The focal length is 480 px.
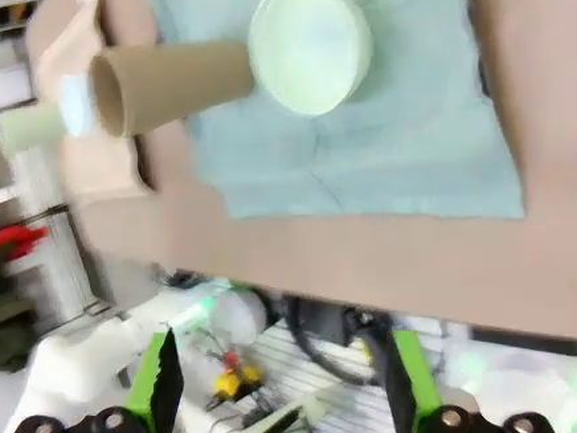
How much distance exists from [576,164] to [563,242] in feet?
0.216

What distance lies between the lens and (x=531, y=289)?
14.97 inches

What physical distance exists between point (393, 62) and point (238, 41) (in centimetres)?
19.8

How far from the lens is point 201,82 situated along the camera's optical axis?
0.454 metres

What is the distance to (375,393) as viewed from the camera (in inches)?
34.98

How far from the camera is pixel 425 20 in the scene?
358 mm

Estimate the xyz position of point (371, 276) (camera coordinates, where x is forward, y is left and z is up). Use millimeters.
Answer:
(537, -94, -67)

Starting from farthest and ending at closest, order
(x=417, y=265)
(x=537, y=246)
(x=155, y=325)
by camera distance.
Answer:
(x=155, y=325) → (x=417, y=265) → (x=537, y=246)

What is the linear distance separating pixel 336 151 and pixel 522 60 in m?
0.215

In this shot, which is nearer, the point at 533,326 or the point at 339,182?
the point at 533,326

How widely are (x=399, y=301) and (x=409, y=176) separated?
0.155m

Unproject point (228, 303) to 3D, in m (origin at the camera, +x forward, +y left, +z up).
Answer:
(1.097, 0.138, -0.202)

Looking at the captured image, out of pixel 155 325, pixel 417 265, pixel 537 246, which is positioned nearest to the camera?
pixel 537 246

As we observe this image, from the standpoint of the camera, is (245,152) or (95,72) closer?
(95,72)

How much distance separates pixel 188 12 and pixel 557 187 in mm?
493

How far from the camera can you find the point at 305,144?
50.9cm

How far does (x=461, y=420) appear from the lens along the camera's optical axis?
99 millimetres

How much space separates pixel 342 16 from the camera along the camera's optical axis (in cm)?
37.1

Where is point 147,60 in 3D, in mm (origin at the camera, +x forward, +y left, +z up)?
(410, 127, 143)

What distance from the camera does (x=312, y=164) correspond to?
0.512 metres

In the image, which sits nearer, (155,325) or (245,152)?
(245,152)

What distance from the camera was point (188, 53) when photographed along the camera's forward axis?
446mm

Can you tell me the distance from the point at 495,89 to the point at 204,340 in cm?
100.4
